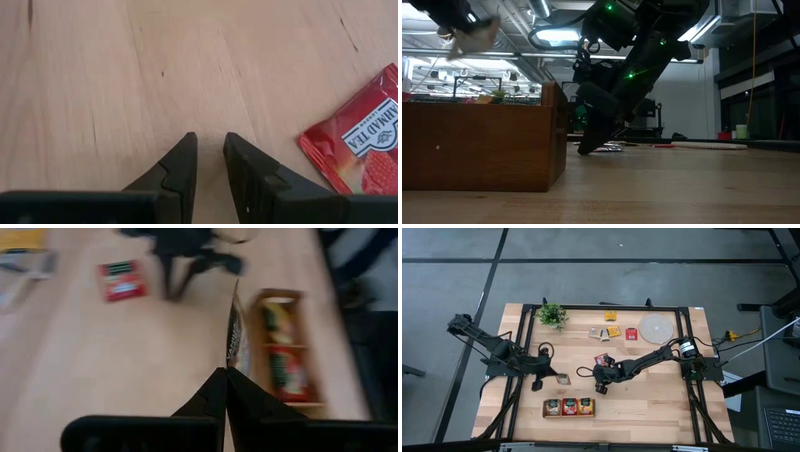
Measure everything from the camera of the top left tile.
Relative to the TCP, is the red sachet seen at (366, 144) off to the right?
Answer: yes
